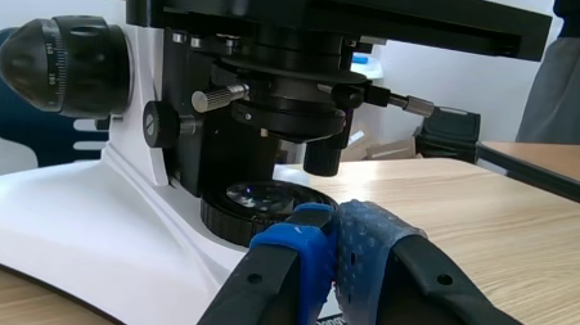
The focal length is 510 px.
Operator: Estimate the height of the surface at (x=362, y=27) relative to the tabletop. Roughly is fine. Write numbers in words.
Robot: Six inches.
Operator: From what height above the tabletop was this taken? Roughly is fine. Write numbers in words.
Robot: Six inches.
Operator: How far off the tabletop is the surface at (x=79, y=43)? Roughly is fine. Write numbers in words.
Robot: Five inches.
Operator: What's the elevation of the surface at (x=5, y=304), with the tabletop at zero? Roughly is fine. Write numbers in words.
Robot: Zero inches.
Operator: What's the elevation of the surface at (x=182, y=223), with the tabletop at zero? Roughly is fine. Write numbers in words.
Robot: Three inches.
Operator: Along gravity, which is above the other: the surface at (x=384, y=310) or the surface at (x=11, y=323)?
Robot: The surface at (x=384, y=310).
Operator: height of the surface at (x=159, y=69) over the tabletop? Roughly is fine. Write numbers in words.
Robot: Five inches.
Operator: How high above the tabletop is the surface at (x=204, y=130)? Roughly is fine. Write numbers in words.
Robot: Four inches.
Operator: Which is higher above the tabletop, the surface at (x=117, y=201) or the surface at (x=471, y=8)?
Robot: The surface at (x=471, y=8).
